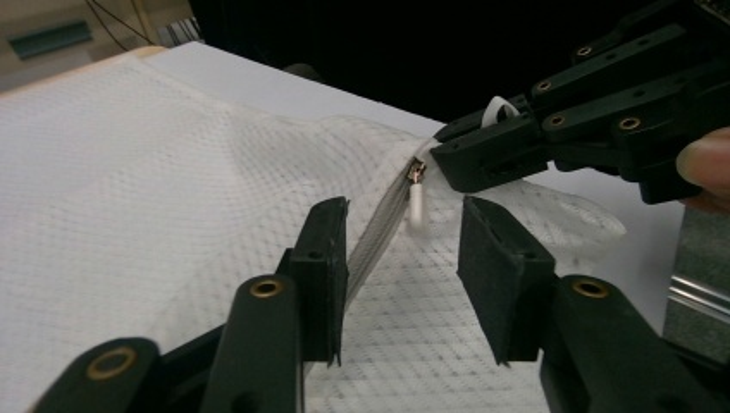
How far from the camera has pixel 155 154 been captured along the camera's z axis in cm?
27.2

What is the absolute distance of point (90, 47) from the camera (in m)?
1.202

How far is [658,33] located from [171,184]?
265 mm

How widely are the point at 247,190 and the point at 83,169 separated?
12.5 cm

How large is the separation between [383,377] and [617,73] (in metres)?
0.150

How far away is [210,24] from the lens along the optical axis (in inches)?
49.21

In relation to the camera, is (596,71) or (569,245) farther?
(569,245)

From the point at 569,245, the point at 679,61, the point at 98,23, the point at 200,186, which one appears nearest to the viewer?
the point at 679,61

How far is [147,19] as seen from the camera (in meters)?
1.278

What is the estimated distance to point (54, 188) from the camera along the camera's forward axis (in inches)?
9.75

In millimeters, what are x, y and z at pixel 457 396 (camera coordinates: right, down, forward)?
(37, 76, 148)

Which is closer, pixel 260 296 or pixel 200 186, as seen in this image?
pixel 260 296

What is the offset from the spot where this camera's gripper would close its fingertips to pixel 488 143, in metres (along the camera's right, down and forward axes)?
(0.039, -0.033, 0.034)

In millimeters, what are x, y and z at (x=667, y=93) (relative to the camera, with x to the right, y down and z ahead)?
(93, -35, 114)

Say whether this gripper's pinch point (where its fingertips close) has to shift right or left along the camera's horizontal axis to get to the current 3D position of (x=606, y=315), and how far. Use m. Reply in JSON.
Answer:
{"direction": "right", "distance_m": 0.029}

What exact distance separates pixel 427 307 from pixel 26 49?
147.6 centimetres

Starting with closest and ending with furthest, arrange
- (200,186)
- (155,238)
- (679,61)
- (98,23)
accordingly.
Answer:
(679,61)
(155,238)
(200,186)
(98,23)

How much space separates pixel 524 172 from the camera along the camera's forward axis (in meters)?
0.150

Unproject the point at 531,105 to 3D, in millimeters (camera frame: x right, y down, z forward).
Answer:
(69, -42, 155)

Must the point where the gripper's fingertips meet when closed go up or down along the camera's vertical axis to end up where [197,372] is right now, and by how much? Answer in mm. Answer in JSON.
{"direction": "down", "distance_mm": 23}

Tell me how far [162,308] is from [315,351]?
13.8 centimetres

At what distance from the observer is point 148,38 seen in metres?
1.310

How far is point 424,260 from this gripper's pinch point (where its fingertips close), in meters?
0.077

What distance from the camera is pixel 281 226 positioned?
212 millimetres

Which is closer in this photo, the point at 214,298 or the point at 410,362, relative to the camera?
the point at 410,362

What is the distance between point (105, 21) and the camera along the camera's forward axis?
120.1 cm

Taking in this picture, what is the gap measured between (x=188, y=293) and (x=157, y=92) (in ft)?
0.792
